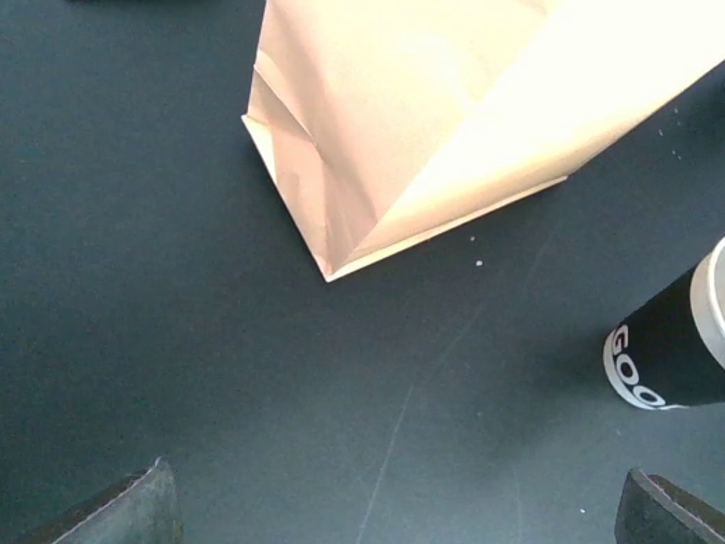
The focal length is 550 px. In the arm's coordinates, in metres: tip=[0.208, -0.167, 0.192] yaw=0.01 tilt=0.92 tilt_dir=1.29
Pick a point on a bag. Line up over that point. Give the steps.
Bag: pixel (417, 103)
Going straight down, the gripper lands at: (263, 533)
Offset right in the picture ≈ 0.018 m
Offset up in the picture ≈ 0.133 m
Picture right, in the arm's axes = (cos(yaw), sin(yaw)) = (cos(0.01), sin(0.01)) = (1.000, 0.010)
Picture up, in the arm's axes = (-sin(yaw), cos(yaw)) = (-0.010, 1.000)
Move = offset right × picture right + offset up × picture up = 0.018 × (1.000, 0.010) + 0.133 × (-0.010, 1.000) = (0.017, 0.133) m
New position = tip + move = (0.208, -0.167) + (0.017, 0.133) = (0.225, -0.034) m
Length of the move = √(0.017² + 0.133²) = 0.134 m
Lined up to begin with (within 0.02 m)? 0.134 ≥ 0.02, so no
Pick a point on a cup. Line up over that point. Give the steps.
Cup: pixel (664, 355)
Going straight down, the gripper lands at: (263, 533)
Offset right in the picture ≈ 0.201 m
Offset up in the picture ≈ 0.094 m
Picture right, in the arm's axes = (cos(yaw), sin(yaw)) = (cos(0.01), sin(0.01)) = (1.000, 0.010)
Picture up, in the arm's axes = (-sin(yaw), cos(yaw)) = (-0.010, 1.000)
Move = offset right × picture right + offset up × picture up = 0.201 × (1.000, 0.010) + 0.094 × (-0.010, 1.000) = (0.200, 0.096) m
New position = tip + move = (0.208, -0.167) + (0.200, 0.096) = (0.408, -0.071) m
Length of the move = √(0.200² + 0.096²) = 0.222 m
Lined up to begin with (within 0.02 m)? 0.222 ≥ 0.02, so no
